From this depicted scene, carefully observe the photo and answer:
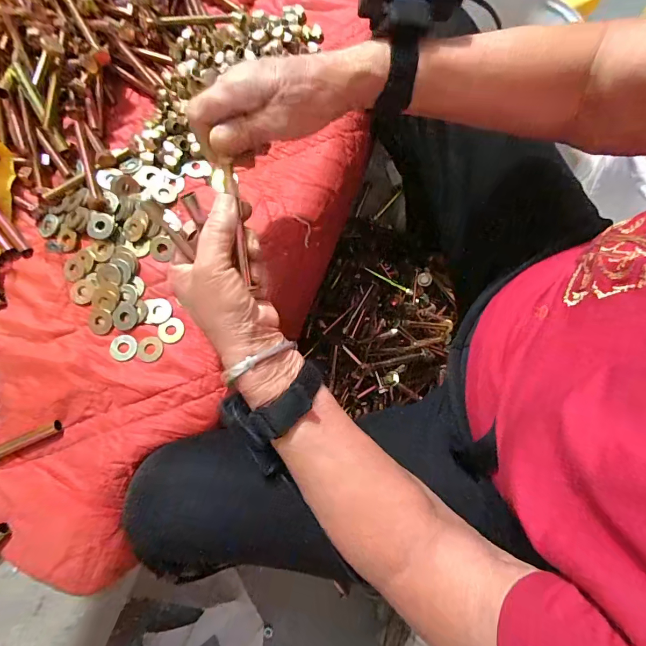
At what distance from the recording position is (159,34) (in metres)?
0.406

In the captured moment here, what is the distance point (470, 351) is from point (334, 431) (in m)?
0.152

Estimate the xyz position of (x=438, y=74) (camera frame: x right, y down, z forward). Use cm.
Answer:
(8.5, -18.3, 27.3)

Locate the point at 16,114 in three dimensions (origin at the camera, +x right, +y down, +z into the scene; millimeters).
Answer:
(-308, -210, 371)

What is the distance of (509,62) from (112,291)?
1.271 feet

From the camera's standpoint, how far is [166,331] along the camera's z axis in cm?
35.7

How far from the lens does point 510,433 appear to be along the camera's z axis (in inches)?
10.44

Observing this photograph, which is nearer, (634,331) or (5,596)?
(634,331)

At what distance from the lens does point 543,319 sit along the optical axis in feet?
0.980

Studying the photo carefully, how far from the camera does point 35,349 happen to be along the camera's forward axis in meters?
0.350

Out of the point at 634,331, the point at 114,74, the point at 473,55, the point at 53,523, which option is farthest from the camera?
the point at 114,74

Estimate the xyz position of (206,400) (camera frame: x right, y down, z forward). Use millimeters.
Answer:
(-108, 72, 343)

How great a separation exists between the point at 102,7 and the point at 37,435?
0.441 meters

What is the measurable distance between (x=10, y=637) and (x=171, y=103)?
20.72 inches

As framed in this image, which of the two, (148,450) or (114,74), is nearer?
(148,450)

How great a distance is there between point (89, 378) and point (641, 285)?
1.415 ft

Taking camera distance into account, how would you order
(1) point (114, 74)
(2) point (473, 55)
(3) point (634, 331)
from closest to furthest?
1. (3) point (634, 331)
2. (2) point (473, 55)
3. (1) point (114, 74)

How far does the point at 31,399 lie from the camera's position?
0.343 meters

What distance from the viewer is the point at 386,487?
0.886 feet

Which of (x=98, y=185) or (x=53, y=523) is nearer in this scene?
(x=53, y=523)

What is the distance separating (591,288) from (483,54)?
0.185 metres

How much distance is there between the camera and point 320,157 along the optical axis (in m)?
0.394

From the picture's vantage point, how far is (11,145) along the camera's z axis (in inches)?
14.81
